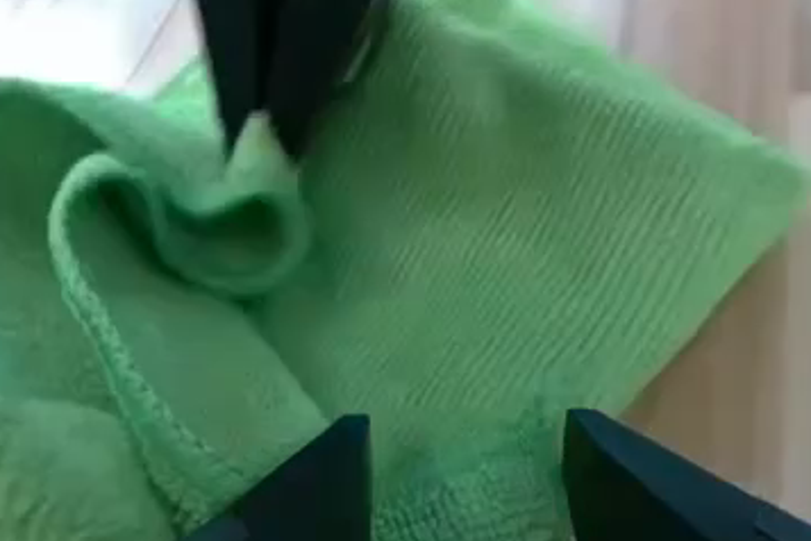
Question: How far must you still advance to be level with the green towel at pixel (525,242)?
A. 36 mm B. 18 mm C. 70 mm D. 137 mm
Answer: A

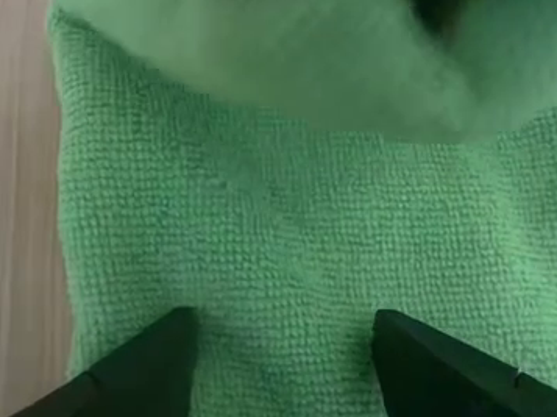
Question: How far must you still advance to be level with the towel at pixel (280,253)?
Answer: 9 mm

